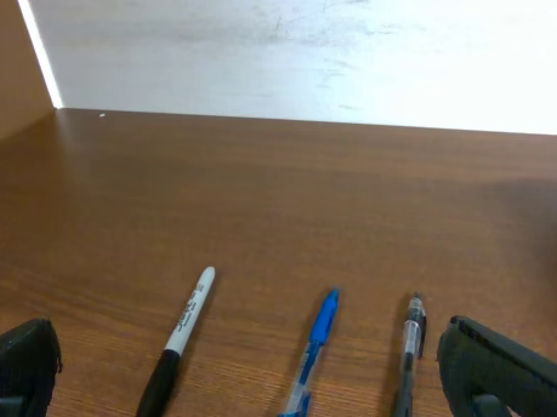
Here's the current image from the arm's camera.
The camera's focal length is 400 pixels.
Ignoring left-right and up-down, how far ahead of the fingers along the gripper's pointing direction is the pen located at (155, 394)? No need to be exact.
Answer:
Roughly 4 inches ahead of the tips.
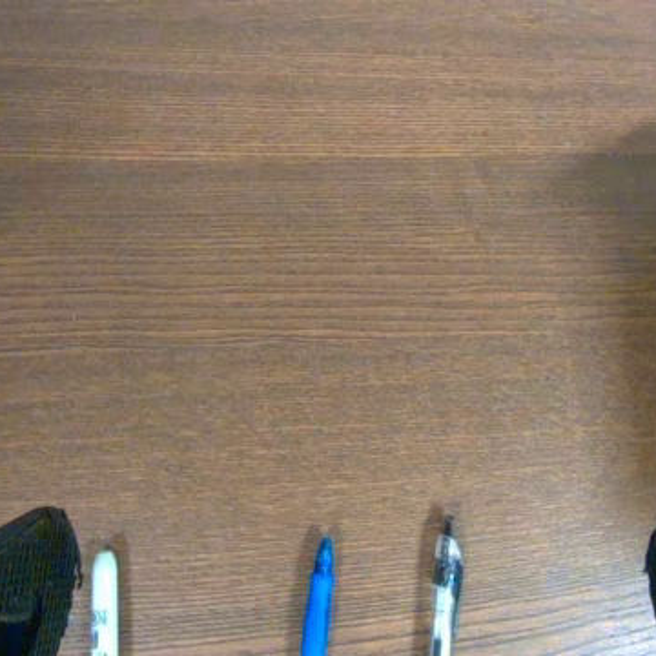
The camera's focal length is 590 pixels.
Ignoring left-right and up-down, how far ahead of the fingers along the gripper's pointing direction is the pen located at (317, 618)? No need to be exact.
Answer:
Roughly 5 inches ahead of the tips.
